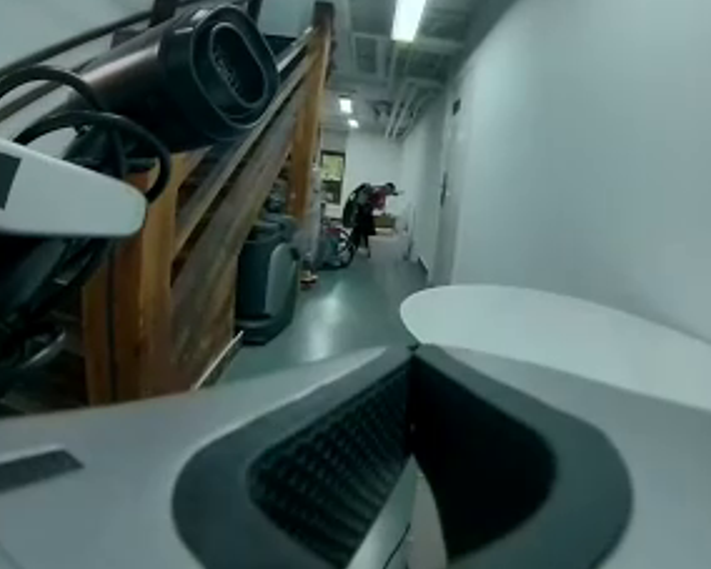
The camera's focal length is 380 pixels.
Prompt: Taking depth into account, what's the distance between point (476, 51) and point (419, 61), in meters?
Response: 1.404

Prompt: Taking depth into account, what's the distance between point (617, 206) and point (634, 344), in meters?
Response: 0.507

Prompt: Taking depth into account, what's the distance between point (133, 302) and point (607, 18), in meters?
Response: 1.673

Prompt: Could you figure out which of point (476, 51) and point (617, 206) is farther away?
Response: point (476, 51)

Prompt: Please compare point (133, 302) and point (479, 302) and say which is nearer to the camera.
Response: point (133, 302)

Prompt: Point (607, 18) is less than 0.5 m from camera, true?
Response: no

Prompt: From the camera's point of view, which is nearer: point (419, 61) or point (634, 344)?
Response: point (634, 344)

